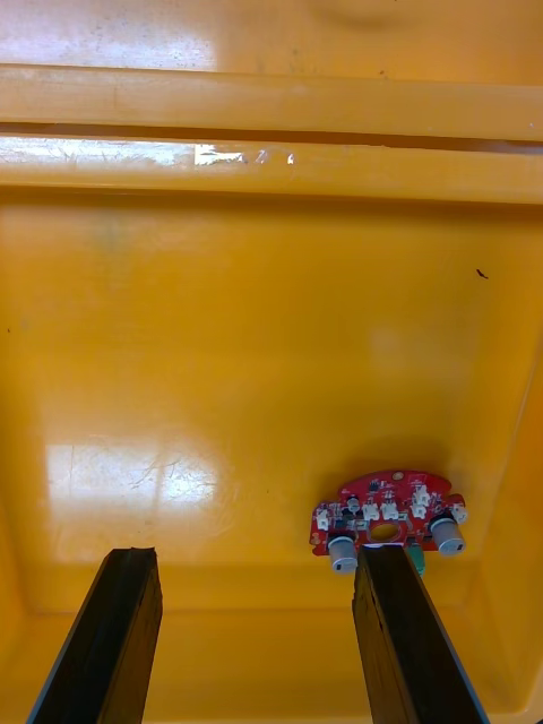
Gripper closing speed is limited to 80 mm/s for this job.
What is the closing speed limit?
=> 80 mm/s
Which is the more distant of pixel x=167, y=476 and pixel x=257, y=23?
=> Pixel x=167, y=476
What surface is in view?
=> It is the shiny, scuffed inside of a yellow-orange bin.
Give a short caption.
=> Red circuit board in a yellow bin
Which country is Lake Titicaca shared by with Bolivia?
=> Peru
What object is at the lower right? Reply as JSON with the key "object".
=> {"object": "red circuit board"}
